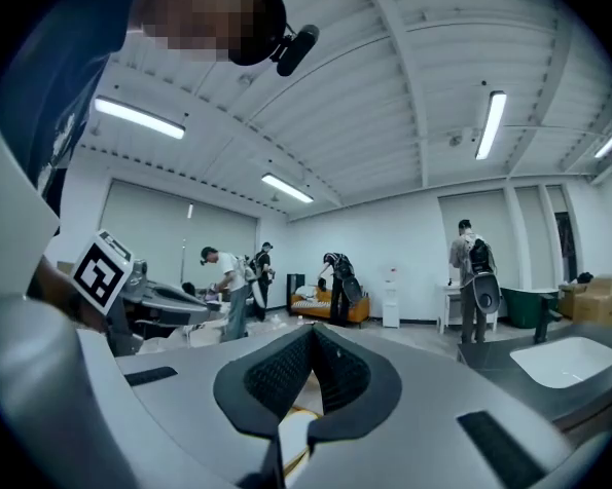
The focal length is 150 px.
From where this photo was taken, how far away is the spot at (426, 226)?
2.54 m
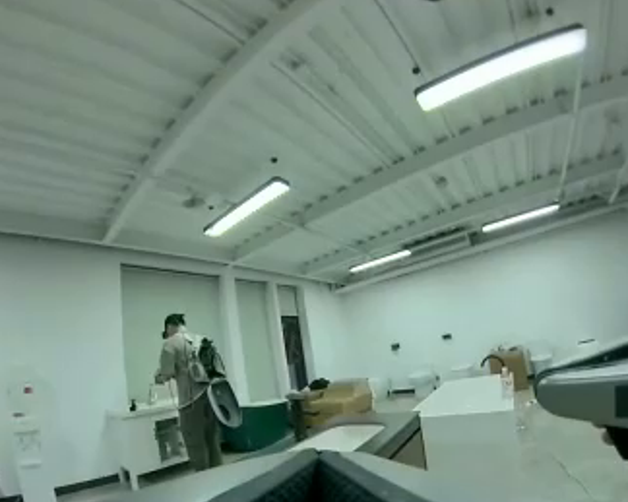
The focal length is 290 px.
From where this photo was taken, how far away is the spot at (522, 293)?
4.36 m
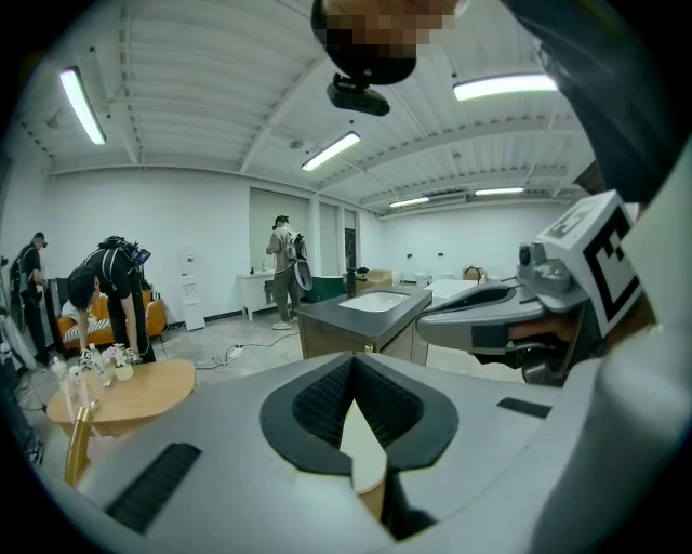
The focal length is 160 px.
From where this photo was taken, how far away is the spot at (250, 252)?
2.86 m
